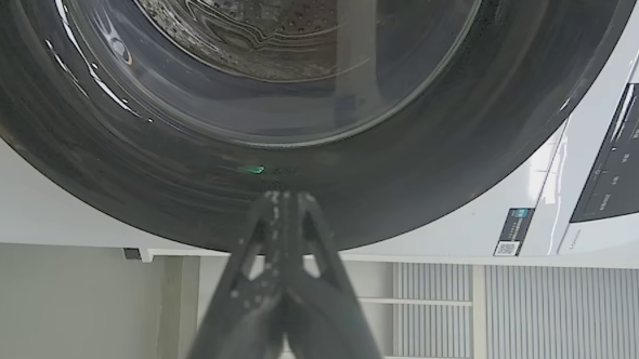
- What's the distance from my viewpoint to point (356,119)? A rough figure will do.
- about 0.46 meters
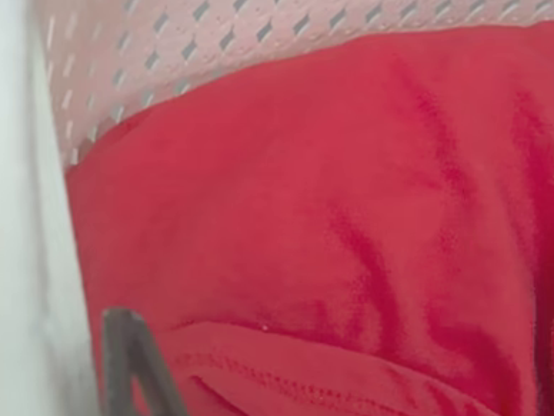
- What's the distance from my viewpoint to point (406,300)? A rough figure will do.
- about 0.24 meters
